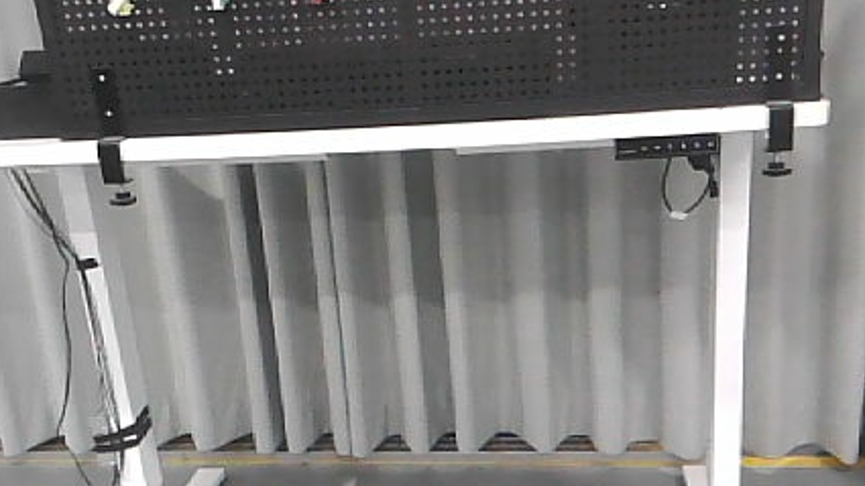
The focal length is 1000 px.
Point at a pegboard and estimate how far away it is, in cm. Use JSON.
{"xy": [408, 23], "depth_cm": 126.9}
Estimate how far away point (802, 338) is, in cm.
205.3
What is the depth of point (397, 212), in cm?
204.4
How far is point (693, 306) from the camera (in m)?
2.043
